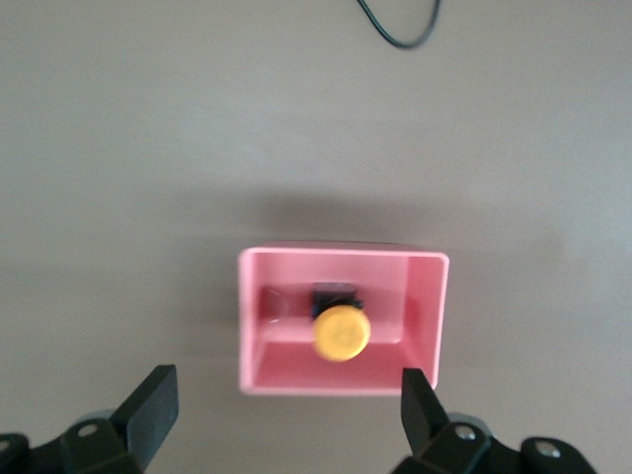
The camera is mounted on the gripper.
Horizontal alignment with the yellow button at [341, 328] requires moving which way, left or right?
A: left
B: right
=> B: right
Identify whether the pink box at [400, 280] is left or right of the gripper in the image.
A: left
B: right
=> B: right
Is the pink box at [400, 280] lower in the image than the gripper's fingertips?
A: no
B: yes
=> A: no
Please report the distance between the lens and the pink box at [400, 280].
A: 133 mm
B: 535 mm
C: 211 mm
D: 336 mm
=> D: 336 mm
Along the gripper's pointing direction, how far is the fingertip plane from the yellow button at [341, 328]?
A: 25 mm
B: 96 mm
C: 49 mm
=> B: 96 mm
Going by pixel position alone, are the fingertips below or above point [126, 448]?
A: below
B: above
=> B: above
